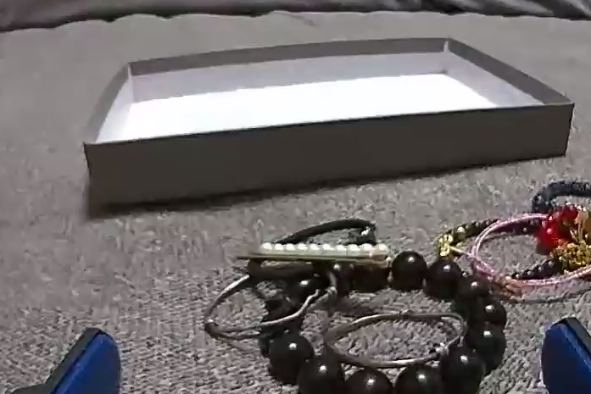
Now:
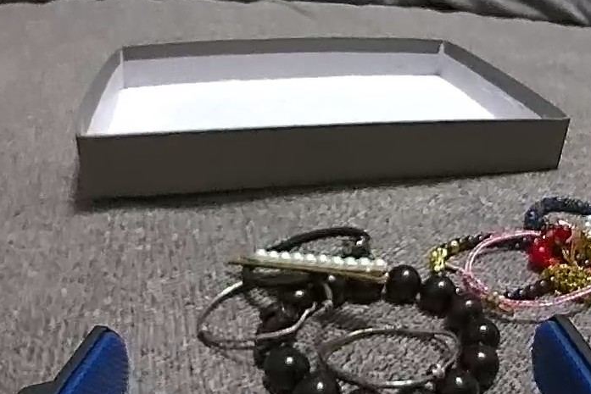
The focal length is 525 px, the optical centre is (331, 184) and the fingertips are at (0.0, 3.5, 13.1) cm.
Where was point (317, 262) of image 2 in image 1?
[321, 251]
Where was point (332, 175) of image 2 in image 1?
[340, 172]
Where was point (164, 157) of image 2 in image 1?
[173, 160]
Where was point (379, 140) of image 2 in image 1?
[384, 133]
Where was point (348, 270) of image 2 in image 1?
[351, 257]
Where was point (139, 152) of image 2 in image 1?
[146, 156]
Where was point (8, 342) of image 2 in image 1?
[19, 340]
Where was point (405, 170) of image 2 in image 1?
[412, 164]
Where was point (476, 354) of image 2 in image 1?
[483, 333]
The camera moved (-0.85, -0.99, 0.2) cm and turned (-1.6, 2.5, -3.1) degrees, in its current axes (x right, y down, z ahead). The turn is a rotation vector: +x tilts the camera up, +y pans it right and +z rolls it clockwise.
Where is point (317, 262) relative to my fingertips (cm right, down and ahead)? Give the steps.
In image 1: (321, 251)
Lens distortion: small
With the camera's turn undone = (321, 251) rotated by (1.6, -2.5, 3.1) degrees = (295, 235)
Disparity in y = 235 - 262 = -27 px
Pixels from centre = 235 - 184 = 51 px
Depth = (focal length * move down - pixels from centre * move ahead) / disparity = (525 * (-0.99) - 51 * 0.2) / (-27) = (-519.75 - 10.2) / (-27) = -529.95 / (-27) = 19.6 cm
Right of the camera = (x - centre x) * depth / focal length = (317 - 331) * 19.6 / 525 = -0.5 cm
Down from the camera = (y - centre y) * depth / focal length = (262 - 184) * 19.6 / 525 = 2.9 cm
From the fingertips = (right, down, depth) - fingertips = (-0.5, 2.9, 19.6) - (0.0, 3.5, 13.1) = (-0.5, -0.6, 6.5) cm
Is that point where the fingertips would close? no
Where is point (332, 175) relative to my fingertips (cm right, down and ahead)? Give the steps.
In image 1: (340, 172)
Lens distortion: small
With the camera's turn undone = (340, 172) rotated by (1.6, -2.5, 3.1) degrees = (318, 157)
Disparity in y = 157 - 175 = -18 px
Pixels from centre = 157 - 184 = -27 px
Depth = (focal length * move down - pixels from centre * move ahead) / disparity = (525 * (-0.99) - (-27) * 0.2) / (-18) = (-519.75 - (-5.4)) / (-18) = -514.35 / (-18) = 28.6 cm
Right of the camera = (x - centre x) * depth / focal length = (332 - 331) * 28.6 / 525 = 0.1 cm
Down from the camera = (y - centre y) * depth / focal length = (175 - 184) * 28.6 / 525 = -0.5 cm
From the fingertips = (right, down, depth) - fingertips = (0.1, -0.5, 28.6) - (0.0, 3.5, 13.1) = (0.1, -4.0, 15.5) cm
Is that point where the fingertips would close? no
